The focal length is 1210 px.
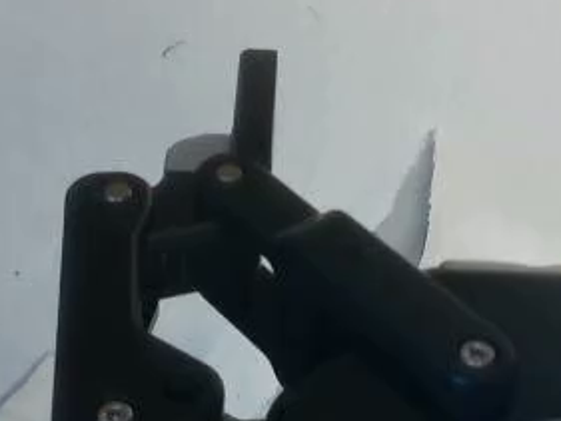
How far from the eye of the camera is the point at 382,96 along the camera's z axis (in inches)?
26.26

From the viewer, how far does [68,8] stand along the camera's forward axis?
0.643 meters

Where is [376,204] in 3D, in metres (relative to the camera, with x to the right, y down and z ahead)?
(0.057, -0.004, 0.722)

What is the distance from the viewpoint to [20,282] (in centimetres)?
79.0

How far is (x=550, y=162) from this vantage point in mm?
691

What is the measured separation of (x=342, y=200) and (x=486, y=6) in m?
0.153

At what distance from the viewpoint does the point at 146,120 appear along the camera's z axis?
69.1 centimetres

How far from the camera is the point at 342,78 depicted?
0.661 m

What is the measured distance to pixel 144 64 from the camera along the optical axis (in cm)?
66.4

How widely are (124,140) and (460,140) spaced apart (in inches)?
7.54

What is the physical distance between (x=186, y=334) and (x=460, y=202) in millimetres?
213

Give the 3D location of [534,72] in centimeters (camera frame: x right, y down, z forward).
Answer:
(13.6, -7.4, 65.0)

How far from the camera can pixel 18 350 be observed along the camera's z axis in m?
0.837

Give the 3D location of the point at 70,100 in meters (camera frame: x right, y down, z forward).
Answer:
(-0.117, -0.061, 0.685)

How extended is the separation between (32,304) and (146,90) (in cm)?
20.3

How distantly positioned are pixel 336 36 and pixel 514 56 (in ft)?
0.310

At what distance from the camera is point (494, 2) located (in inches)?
24.49
